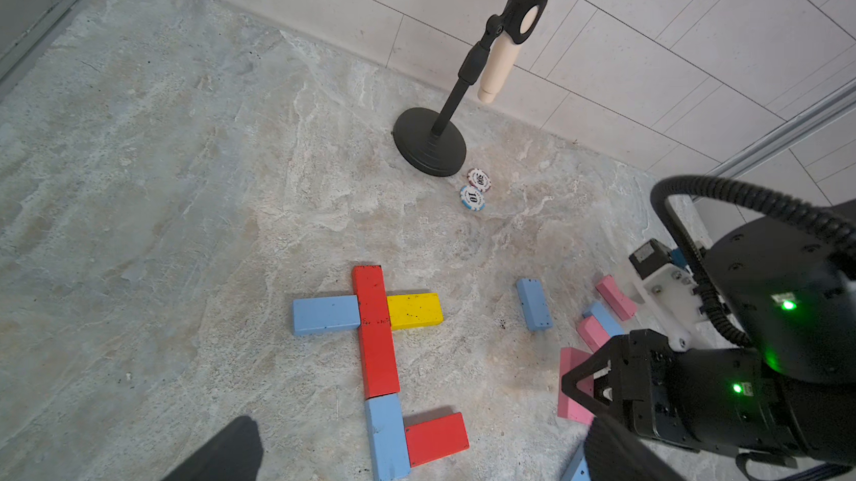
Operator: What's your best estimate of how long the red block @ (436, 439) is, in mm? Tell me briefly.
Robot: At its longest, the red block @ (436, 439) measures roughly 56mm.
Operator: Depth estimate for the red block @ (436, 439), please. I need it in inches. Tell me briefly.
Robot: The red block @ (436, 439) is at a depth of 12.0in.
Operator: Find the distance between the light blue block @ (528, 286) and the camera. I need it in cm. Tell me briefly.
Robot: Along the camera's viewing axis, the light blue block @ (528, 286) is 43.2cm out.
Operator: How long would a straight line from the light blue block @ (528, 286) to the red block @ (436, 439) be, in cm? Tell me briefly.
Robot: Straight-line distance, the light blue block @ (528, 286) to the red block @ (436, 439): 20.6cm.
